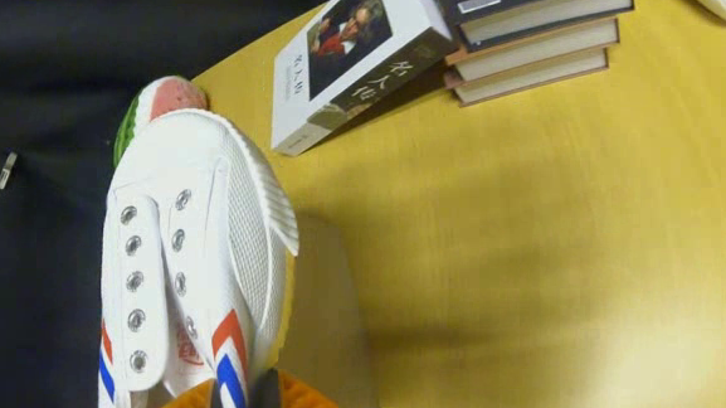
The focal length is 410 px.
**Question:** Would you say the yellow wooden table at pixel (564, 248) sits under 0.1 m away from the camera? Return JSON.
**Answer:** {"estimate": false}

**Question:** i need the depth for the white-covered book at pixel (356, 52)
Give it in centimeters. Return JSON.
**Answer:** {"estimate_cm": 39.4}

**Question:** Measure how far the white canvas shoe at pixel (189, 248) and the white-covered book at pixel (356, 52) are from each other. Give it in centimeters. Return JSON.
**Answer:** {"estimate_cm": 32.5}

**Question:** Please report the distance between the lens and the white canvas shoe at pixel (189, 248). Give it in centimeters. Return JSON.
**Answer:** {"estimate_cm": 14.1}

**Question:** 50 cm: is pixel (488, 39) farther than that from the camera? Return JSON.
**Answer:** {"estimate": false}

